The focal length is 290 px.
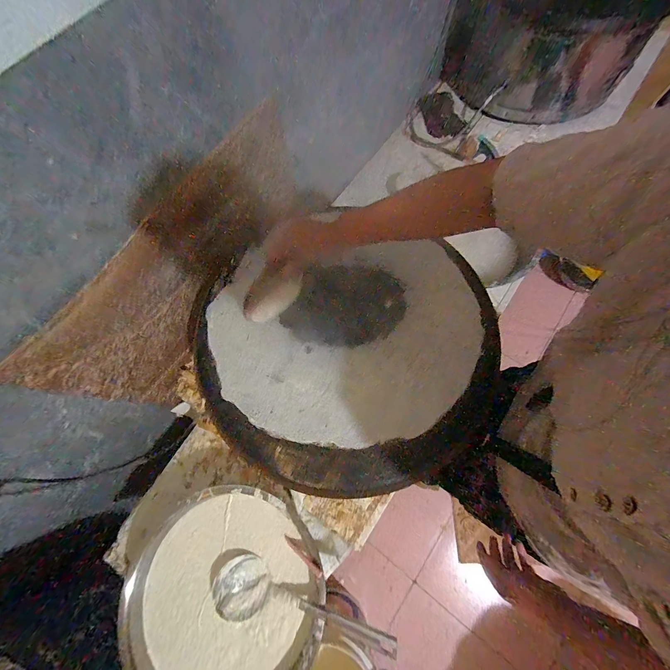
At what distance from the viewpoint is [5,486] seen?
1.906ft

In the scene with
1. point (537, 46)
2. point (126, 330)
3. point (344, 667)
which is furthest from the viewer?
point (344, 667)

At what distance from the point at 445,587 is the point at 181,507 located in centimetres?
109.0

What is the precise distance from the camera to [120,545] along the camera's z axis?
708 millimetres

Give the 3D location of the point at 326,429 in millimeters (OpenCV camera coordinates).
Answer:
(-13, 156, 483)

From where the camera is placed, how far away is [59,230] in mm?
408

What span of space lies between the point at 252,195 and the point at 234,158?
0.258 ft

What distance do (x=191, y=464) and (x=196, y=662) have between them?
370mm

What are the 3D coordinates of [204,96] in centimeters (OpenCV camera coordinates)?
(-21.0, -38.4, 47.4)

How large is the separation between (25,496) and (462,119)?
5.590 ft

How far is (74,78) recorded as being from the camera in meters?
0.36

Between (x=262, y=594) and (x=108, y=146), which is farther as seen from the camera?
(x=262, y=594)

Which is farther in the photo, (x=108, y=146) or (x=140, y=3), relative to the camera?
(x=108, y=146)

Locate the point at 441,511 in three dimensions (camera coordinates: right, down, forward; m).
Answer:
(0.437, 0.724, 1.206)

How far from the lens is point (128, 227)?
1.587 feet

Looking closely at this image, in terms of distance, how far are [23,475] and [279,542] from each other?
1.801 feet

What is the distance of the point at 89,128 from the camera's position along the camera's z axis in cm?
39.0

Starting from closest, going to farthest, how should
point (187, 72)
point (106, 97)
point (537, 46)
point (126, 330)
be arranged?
point (106, 97), point (187, 72), point (126, 330), point (537, 46)

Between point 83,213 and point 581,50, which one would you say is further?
point 581,50

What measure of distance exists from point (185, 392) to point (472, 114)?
1381 mm

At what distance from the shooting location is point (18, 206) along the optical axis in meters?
0.37

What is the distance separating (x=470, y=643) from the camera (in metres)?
1.06

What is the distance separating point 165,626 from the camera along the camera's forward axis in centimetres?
57.5
